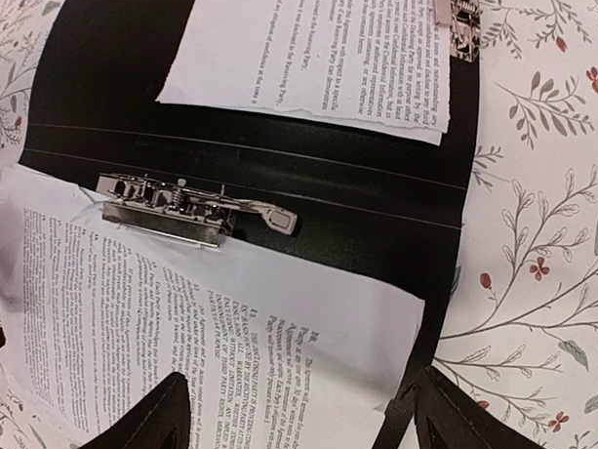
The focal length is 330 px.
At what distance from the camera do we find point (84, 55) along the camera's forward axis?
0.19 metres

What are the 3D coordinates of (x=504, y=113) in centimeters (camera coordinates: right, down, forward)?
(10.8, -5.8, 14.6)

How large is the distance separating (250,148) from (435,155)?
91mm

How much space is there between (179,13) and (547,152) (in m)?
0.23

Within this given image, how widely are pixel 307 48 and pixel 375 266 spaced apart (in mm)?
115

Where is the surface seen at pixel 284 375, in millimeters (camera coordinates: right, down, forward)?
(-7, 76, 156)

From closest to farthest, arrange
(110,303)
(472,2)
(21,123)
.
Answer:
(472,2)
(110,303)
(21,123)

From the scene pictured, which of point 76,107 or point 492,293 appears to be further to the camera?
point 76,107

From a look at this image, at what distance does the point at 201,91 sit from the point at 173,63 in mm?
31

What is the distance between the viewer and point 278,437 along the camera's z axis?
0.513 feet

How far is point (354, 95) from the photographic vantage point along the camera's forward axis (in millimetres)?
151

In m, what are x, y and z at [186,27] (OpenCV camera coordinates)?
(-0.068, -0.119, 0.170)

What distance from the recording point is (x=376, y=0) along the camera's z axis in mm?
152

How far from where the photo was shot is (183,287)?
6.46 inches

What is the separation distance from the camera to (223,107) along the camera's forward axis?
164mm

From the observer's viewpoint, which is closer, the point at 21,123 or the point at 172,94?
the point at 172,94

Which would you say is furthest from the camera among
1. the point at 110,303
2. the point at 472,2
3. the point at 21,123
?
the point at 21,123

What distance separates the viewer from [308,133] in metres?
0.16

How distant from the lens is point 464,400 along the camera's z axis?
69mm

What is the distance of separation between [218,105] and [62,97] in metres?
0.14

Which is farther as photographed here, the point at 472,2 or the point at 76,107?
the point at 76,107

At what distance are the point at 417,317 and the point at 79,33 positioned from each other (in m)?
0.30

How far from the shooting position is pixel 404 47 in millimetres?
149
